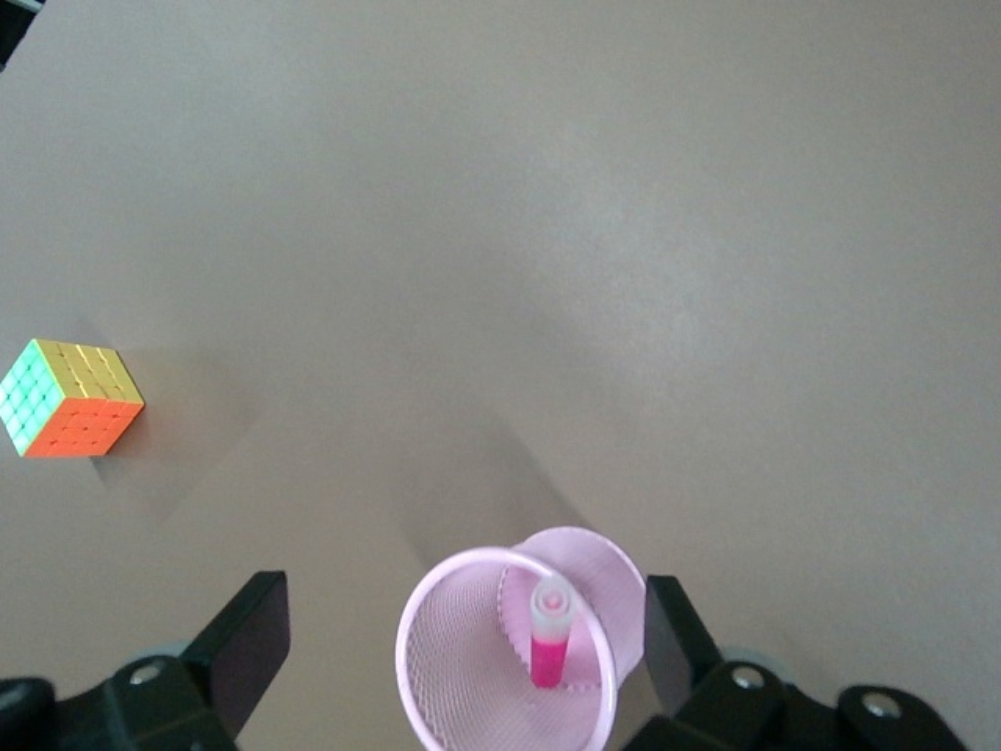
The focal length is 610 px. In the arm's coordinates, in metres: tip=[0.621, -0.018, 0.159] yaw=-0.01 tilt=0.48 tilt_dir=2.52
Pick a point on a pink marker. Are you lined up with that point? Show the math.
Pink marker: pixel (546, 634)
Spot straight below the gripper: (538, 581)
Error right in the picture ≈ -0.001 m
Error up in the picture ≈ -0.020 m
Picture right, in the arm's axes = (cos(yaw), sin(yaw)) = (cos(-0.01), sin(-0.01)) = (1.000, -0.010)
Picture up, in the arm's axes = (-sin(yaw), cos(yaw)) = (0.010, 1.000)
Move = error right × picture right + error up × picture up = -0.001 × (1.000, -0.010) + (-0.020) × (0.010, 1.000) = (-0.001, -0.020) m
New position = tip + move = (0.621, -0.018) + (-0.001, -0.020) = (0.620, -0.038) m
Length of the move = √((-0.001)² + (-0.020)²) = 0.02002 m
Lined up (within 0.02 m)? 0.02002 ≥ 0.02, so no
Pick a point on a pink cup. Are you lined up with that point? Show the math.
Pink cup: pixel (468, 673)
Spot straight below the gripper: (538, 581)
Error right in the picture ≈ -0.055 m
Error up in the picture ≈ -0.050 m
Picture right, in the arm's axes = (cos(yaw), sin(yaw)) = (cos(-0.01), sin(-0.01)) = (1.000, -0.010)
Picture up, in the arm's axes = (-sin(yaw), cos(yaw)) = (0.010, 1.000)
Move = error right × picture right + error up × picture up = -0.055 × (1.000, -0.010) + (-0.050) × (0.010, 1.000) = (-0.056, -0.049) m
New position = tip + move = (0.621, -0.018) + (-0.056, -0.049) = (0.565, -0.067) m
Length of the move = √((-0.056)² + (-0.049)²) = 0.074 m
Lined up (within 0.02 m)? 0.074 ≥ 0.02, so no
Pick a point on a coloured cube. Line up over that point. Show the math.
Coloured cube: pixel (71, 399)
Spot straight below the gripper: (538, 581)
Error right in the picture ≈ -0.346 m
Error up in the picture ≈ 0.097 m
Picture right, in the arm's axes = (cos(yaw), sin(yaw)) = (cos(-0.01), sin(-0.01)) = (1.000, -0.010)
Picture up, in the arm's axes = (-sin(yaw), cos(yaw)) = (0.010, 1.000)
Move = error right × picture right + error up × picture up = -0.346 × (1.000, -0.010) + 0.097 × (0.010, 1.000) = (-0.345, 0.100) m
New position = tip + move = (0.621, -0.018) + (-0.345, 0.100) = (0.276, 0.082) m
Length of the move = √((-0.345)² + 0.100²) = 0.359 m
Lined up before the move (within 0.02 m)? 0.359 ≥ 0.02, so no
